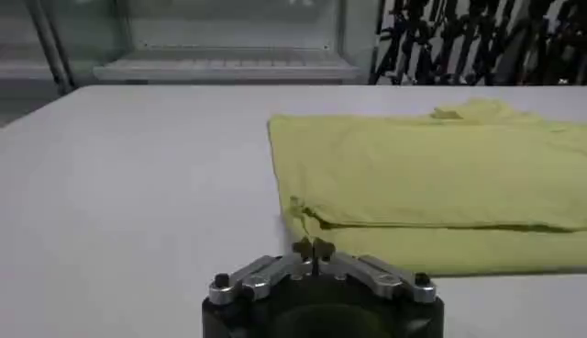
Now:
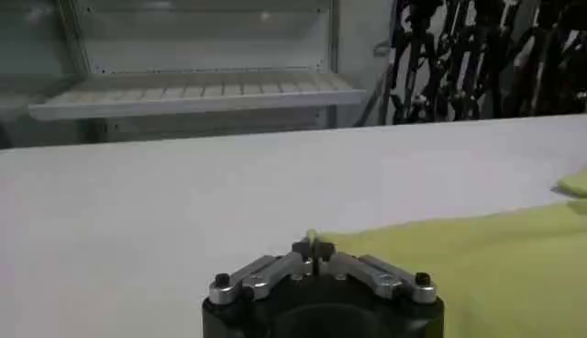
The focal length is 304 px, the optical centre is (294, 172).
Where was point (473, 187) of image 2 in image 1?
[385, 117]
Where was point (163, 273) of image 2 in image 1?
[190, 136]
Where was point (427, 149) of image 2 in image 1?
[371, 99]
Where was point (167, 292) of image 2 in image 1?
[192, 142]
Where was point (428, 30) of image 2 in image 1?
[422, 18]
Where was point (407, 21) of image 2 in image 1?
[404, 9]
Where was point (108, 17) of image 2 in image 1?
[153, 0]
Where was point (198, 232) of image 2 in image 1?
[210, 125]
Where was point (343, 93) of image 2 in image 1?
[339, 69]
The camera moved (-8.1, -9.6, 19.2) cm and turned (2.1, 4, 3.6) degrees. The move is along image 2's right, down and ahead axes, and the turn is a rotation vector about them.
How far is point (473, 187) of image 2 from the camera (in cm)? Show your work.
Same point in image 1: (385, 117)
Lens distortion: small
With the camera's turn undone = (385, 117) rotated by (-2.1, -4, -3.6) degrees = (359, 124)
Disparity in x = 359 - 473 = -114 px
Pixels from centre = 359 - 294 = 65 px
Depth = (focal length * move right - pixels from centre * move ahead) / disparity = (304 * (-8.1) - 65 * 19.2) / (-114) = (-2462.4 - 1248) / (-114) = -3710.4 / (-114) = 32.5 cm
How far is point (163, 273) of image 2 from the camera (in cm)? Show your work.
Same point in image 1: (190, 136)
Lens distortion: small
With the camera's turn undone = (190, 136) rotated by (-2.1, -4, -3.6) degrees = (164, 154)
Disparity in y = 154 - 273 = -119 px
Pixels from centre = 154 - 172 = -18 px
Depth = (focal length * move down - pixels from centre * move ahead) / disparity = (304 * (-9.6) - (-18) * 19.2) / (-119) = (-2918.4 - (-345.6)) / (-119) = -2572.8 / (-119) = 21.6 cm
